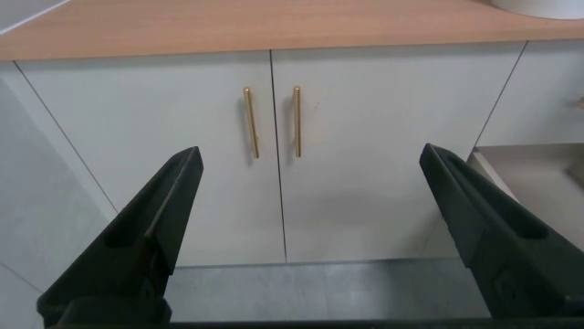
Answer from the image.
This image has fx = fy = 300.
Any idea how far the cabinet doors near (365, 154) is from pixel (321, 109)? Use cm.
14.7 cm

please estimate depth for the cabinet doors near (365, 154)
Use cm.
60.0 cm

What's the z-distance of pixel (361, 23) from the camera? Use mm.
440 mm

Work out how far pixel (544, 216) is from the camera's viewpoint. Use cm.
69.2 cm

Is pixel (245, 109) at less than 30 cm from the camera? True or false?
False

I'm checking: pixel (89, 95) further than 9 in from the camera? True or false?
True

